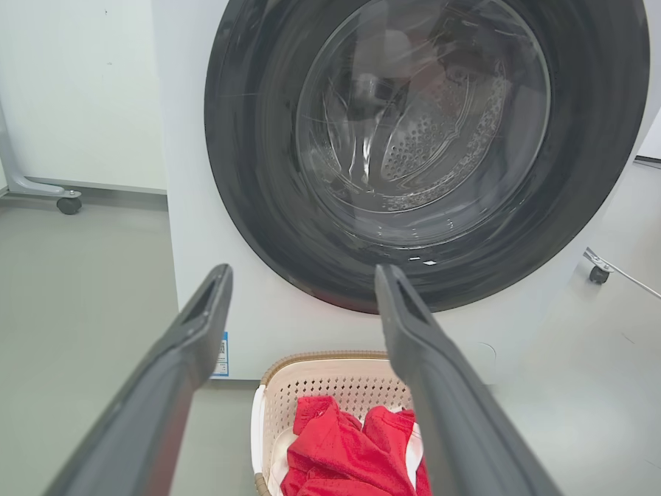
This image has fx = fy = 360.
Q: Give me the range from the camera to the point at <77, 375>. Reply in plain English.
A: Its depth is about 54 centimetres.
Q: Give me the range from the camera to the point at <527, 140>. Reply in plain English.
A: Its depth is about 46 centimetres.
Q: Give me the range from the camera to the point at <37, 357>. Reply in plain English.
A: Its depth is about 55 centimetres.
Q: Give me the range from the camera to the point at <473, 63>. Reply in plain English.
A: Its depth is about 42 centimetres.
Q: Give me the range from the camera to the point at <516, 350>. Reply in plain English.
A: Its depth is about 62 centimetres.
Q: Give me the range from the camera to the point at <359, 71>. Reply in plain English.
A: Its depth is about 41 centimetres.
